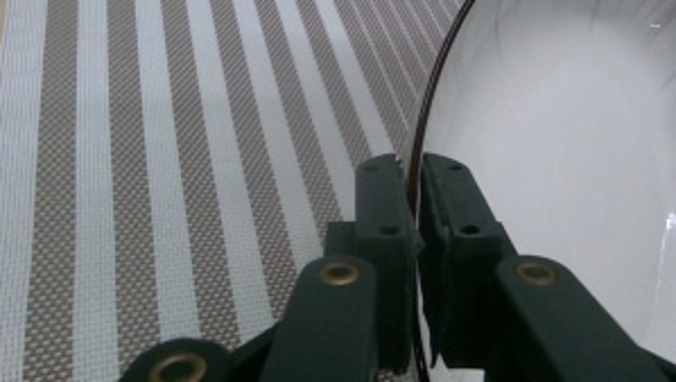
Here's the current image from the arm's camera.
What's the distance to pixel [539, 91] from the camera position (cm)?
17 centimeters
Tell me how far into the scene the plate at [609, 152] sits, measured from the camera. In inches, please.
7 inches
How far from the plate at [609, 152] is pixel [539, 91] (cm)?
4 centimeters
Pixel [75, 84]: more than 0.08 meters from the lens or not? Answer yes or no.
Yes
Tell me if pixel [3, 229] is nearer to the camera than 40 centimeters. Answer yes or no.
Yes
